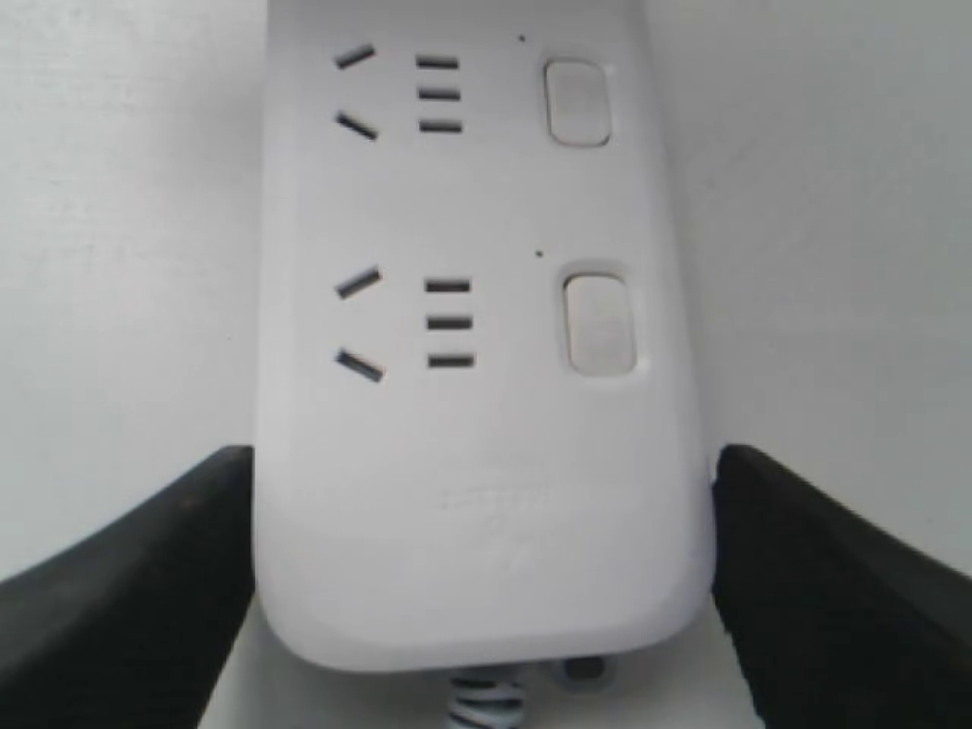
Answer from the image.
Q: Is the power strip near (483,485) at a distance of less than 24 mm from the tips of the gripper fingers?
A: yes
